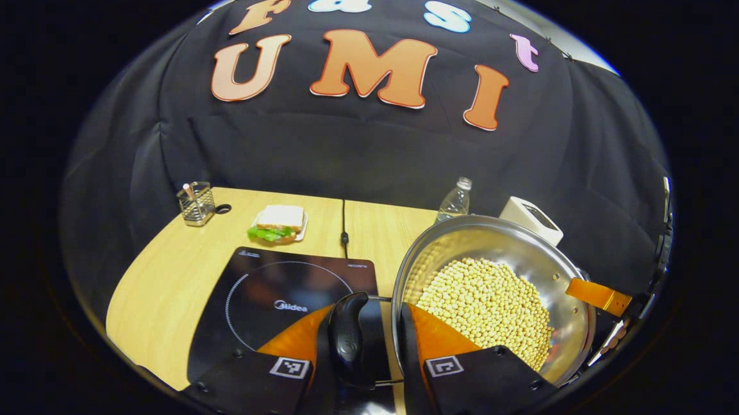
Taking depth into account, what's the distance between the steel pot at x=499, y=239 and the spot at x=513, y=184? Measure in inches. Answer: 28.1 inches.
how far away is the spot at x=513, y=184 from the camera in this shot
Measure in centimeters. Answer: 71.0 centimeters.
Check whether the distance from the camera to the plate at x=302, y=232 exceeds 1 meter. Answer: No.
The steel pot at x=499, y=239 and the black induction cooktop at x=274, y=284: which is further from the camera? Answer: The black induction cooktop.
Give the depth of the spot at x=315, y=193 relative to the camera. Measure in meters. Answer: 0.698 meters.
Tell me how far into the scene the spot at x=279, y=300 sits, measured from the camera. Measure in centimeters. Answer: 23.6 centimeters.
